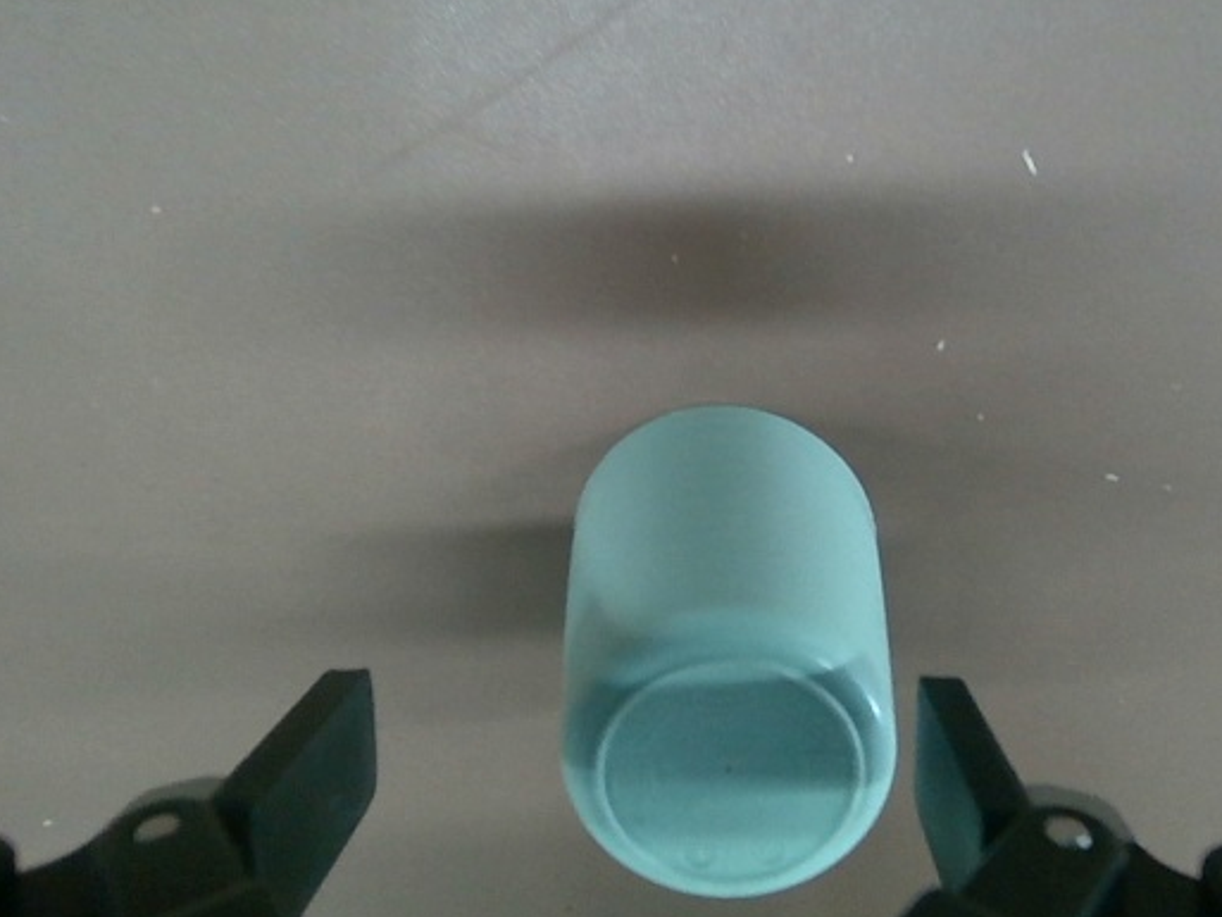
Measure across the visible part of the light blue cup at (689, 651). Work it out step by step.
Physical span: about 5.6 cm
Edges: (565, 651), (887, 651)
Span in pixels = 887 - 565 = 322 px
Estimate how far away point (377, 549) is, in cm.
23.0
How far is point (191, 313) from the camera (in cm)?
21.4
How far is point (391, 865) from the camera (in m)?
0.254
